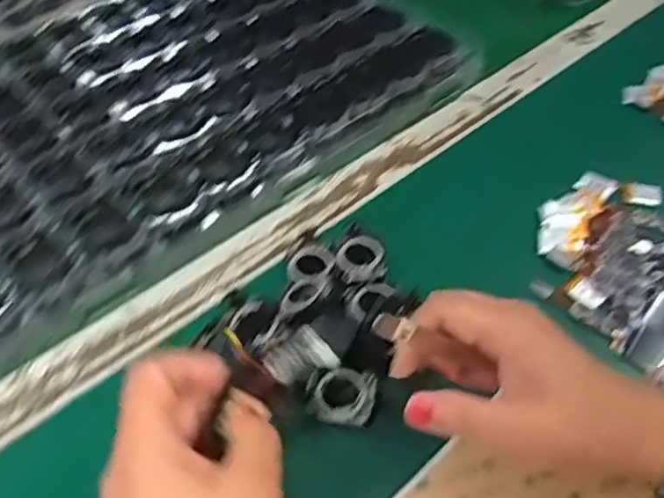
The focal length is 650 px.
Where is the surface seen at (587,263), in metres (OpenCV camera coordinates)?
(0.169, 0.009, 0.434)

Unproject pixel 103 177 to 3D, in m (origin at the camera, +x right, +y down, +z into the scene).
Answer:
(-0.170, -0.054, 0.487)

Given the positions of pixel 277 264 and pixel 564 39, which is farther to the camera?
pixel 564 39

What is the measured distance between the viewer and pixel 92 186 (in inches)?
18.98

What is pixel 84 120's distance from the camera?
53.8 centimetres

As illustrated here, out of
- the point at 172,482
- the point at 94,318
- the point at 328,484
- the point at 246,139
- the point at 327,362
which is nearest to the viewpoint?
the point at 172,482

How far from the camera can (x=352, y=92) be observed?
0.54 m

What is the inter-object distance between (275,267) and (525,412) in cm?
20.5

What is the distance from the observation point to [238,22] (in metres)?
0.64

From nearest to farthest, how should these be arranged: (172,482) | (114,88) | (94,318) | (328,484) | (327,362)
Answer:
(172,482), (327,362), (328,484), (94,318), (114,88)

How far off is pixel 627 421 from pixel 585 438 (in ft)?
0.07

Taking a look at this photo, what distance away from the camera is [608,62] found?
0.56 m

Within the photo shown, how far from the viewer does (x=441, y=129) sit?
54.0cm

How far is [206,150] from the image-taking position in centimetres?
50.8

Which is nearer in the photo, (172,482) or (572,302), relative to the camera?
(172,482)

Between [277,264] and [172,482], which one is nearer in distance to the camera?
[172,482]

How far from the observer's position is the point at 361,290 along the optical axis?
43.1 centimetres

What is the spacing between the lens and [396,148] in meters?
0.53

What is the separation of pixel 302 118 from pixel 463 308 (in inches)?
10.70

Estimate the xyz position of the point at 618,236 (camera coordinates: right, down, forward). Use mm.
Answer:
(200, -10, 455)

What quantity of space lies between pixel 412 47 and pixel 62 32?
1.130ft

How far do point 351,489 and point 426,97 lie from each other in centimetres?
31.4

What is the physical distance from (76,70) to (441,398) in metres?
0.46
